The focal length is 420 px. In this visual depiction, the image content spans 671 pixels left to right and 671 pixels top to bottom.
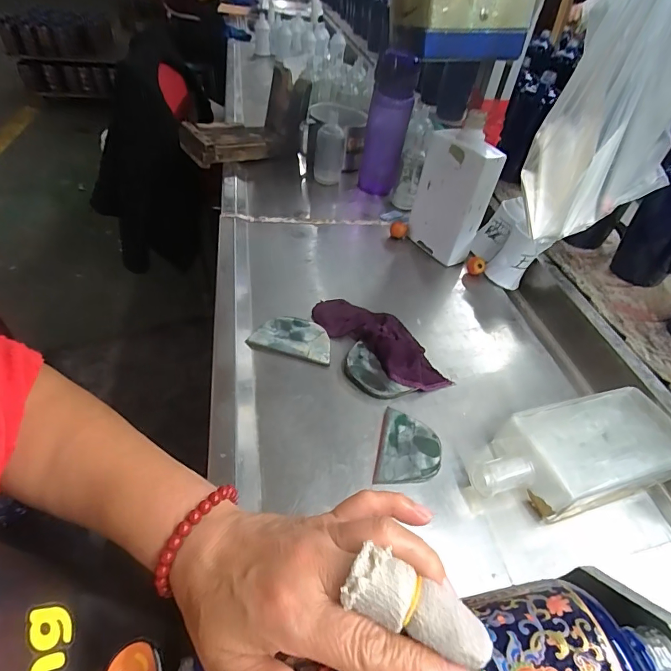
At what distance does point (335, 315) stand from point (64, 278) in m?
1.487

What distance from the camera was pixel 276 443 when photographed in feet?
1.270

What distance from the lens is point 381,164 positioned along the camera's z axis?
2.714ft

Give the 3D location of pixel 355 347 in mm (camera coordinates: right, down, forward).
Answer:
(24, 15, 494)

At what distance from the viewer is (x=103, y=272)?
60.90 inches

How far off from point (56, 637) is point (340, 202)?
74.7cm

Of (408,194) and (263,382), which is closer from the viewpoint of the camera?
(263,382)

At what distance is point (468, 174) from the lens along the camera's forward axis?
1.879 feet

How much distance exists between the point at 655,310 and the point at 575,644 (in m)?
0.570

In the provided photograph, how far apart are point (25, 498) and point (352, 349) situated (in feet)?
1.065

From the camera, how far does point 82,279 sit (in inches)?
61.24

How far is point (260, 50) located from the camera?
62.61 inches

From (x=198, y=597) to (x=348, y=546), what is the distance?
0.077m

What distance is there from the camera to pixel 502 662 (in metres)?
0.183

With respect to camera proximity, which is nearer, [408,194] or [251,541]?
[251,541]

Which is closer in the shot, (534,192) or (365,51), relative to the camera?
(534,192)

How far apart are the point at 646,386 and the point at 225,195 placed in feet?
2.313

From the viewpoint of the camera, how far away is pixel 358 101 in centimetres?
99.9

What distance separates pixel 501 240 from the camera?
2.120ft

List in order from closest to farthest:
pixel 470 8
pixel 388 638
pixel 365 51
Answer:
1. pixel 388 638
2. pixel 470 8
3. pixel 365 51

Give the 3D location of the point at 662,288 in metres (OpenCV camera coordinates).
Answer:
(0.497, -0.072, 0.635)

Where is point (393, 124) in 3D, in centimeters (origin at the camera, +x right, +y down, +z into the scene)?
(10.6, -38.6, 76.5)

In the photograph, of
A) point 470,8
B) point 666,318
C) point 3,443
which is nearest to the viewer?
point 3,443
